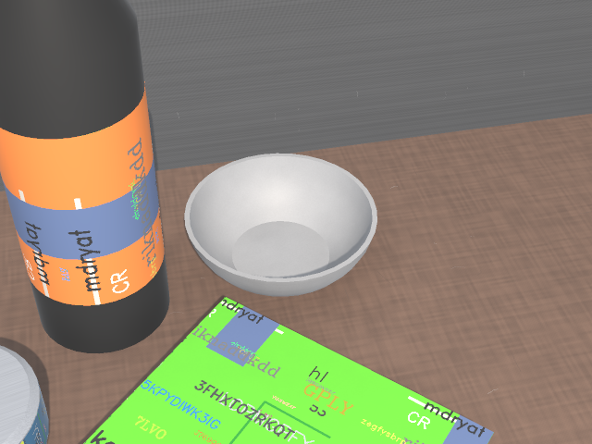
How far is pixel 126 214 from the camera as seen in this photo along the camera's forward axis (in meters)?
0.439

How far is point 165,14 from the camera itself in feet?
2.549

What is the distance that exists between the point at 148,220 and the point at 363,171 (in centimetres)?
20.5

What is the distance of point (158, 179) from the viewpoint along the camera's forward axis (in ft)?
1.995

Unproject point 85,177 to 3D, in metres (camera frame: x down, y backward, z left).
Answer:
(-0.021, -0.411, 0.098)

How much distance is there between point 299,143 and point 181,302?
0.412m

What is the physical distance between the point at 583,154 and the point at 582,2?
30.0 cm

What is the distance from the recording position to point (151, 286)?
0.485 m

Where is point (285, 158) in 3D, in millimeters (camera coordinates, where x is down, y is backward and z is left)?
(-41, -568, 7)

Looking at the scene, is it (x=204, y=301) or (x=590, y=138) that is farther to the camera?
(x=590, y=138)

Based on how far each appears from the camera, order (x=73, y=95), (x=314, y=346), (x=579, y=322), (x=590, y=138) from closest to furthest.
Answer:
(x=73, y=95), (x=314, y=346), (x=579, y=322), (x=590, y=138)

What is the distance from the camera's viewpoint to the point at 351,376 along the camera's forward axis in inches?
17.75

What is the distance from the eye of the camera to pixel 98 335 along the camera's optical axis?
0.485 m

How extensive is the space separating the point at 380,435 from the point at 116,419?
0.422 ft

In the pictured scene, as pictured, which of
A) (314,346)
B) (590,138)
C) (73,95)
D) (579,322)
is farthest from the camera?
(590,138)

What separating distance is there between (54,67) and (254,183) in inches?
8.59

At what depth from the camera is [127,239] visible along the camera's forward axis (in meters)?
0.449

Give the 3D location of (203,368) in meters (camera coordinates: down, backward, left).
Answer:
(0.075, -0.453, 0.048)

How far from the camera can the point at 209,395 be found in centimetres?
44.0

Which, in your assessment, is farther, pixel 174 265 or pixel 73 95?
pixel 174 265

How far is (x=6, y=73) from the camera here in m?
0.373

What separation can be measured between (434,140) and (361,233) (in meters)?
0.143
